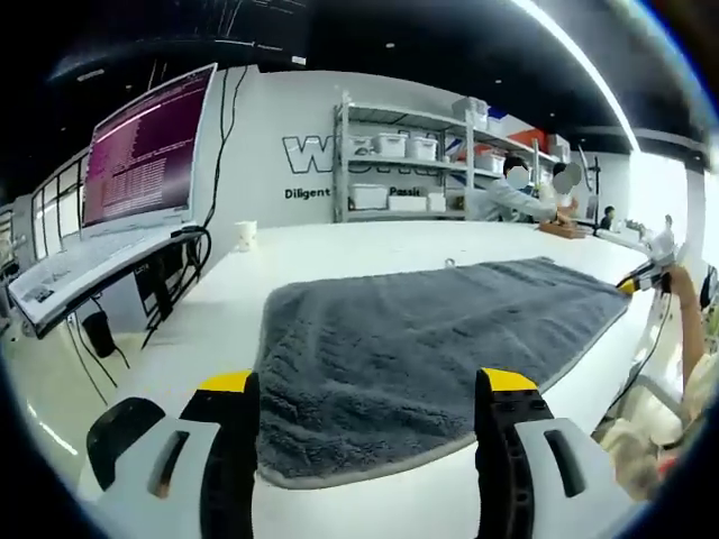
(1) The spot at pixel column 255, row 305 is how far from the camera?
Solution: Around 0.320 metres.
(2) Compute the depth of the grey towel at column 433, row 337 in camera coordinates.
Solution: Around 0.239 metres.
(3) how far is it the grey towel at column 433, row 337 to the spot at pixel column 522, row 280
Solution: Around 0.290 metres.
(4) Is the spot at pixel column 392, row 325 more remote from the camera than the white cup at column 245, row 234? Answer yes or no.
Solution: No.
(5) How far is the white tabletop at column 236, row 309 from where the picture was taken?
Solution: Around 0.307 metres.
